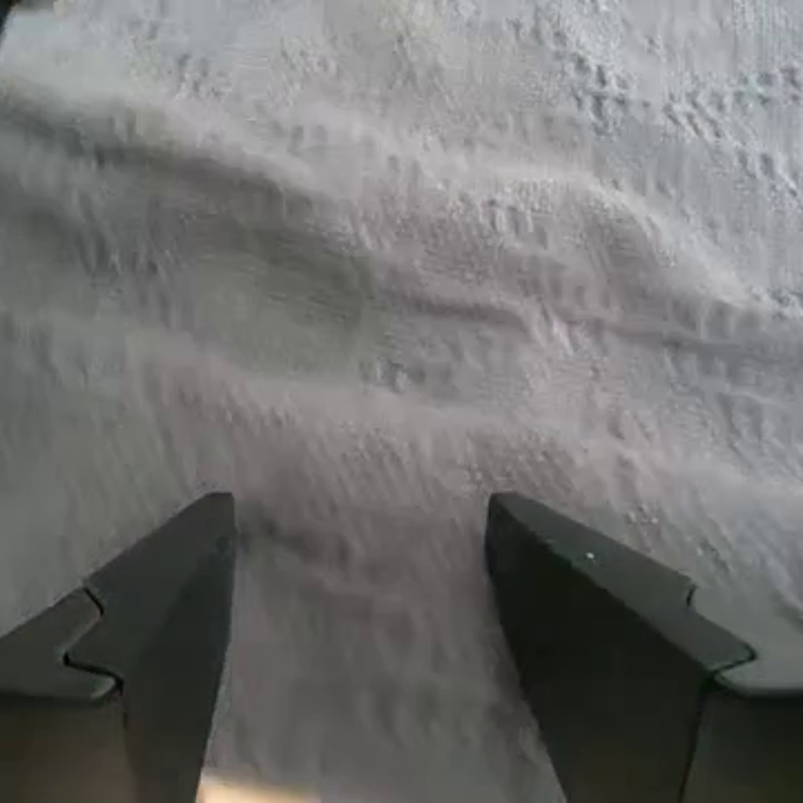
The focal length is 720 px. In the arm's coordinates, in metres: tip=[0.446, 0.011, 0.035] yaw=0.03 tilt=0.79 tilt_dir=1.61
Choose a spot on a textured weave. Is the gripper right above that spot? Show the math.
Textured weave: at (395, 257)
Where the gripper would land: (367, 546)
Offset right in the image: about 0.007 m
Offset up in the image: about 0.056 m
Image right, in the arm's axes = (cos(yaw), sin(yaw)) = (cos(0.03), sin(0.03)) = (1.000, 0.030)
Image up, in the arm's axes = (-sin(yaw), cos(yaw)) = (-0.030, 1.000)
Move = offset right * image right + offset up * image up = 0.007 * (1.000, 0.030) + 0.056 * (-0.030, 1.000) = (0.005, 0.056) m
Target = tip + move = (0.446, 0.011) + (0.005, 0.056) = (0.451, 0.067) m
Distance to move = sqrt(0.005^2 + 0.056^2) = 0.056 m
Lined up (within 0.02 m)? 0.056 >= 0.02, so no
